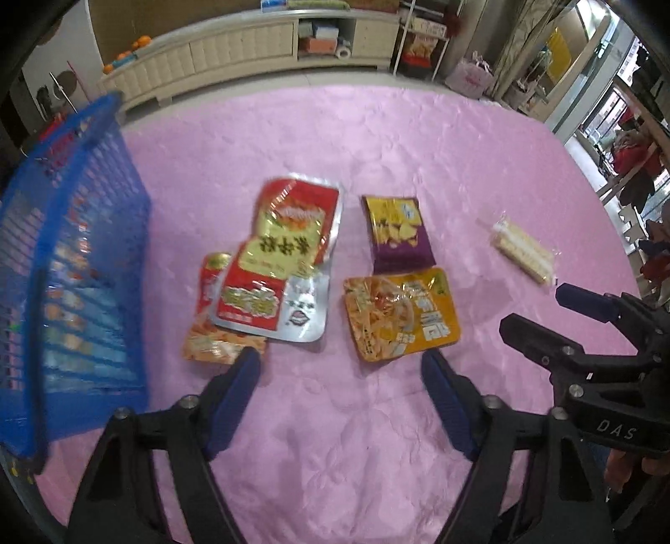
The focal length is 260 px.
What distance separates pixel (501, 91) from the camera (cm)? 117
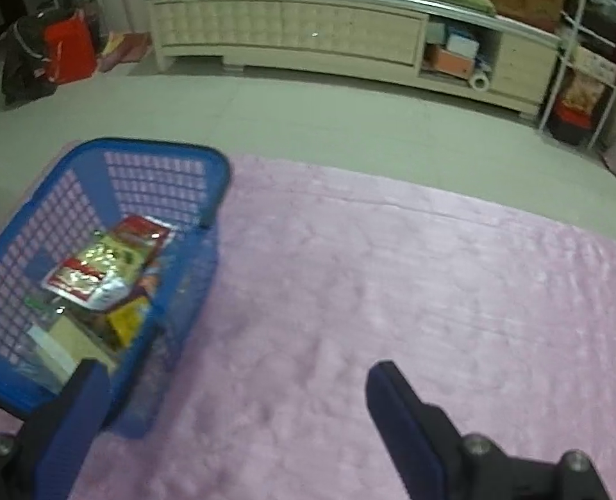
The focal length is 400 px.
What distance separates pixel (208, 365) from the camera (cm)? 33
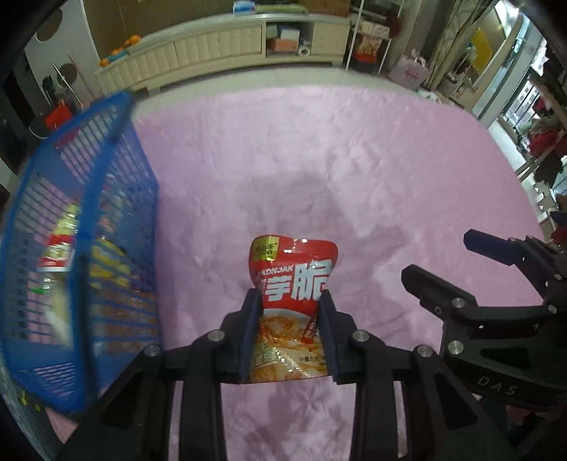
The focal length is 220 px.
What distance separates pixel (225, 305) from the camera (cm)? 17
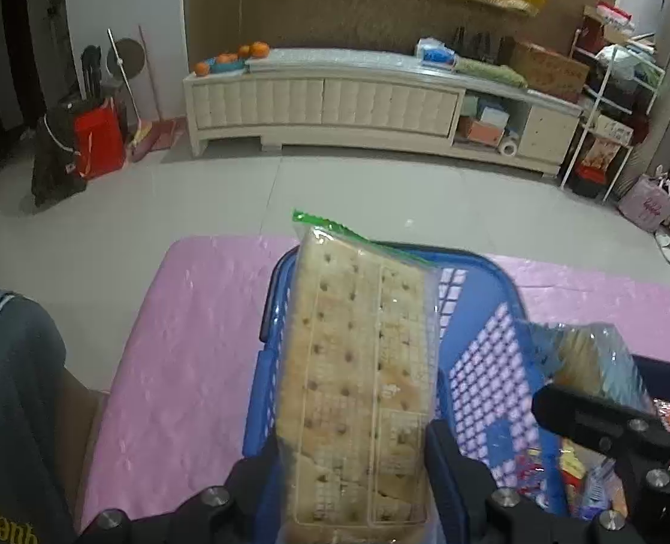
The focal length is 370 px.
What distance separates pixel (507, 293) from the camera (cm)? 25
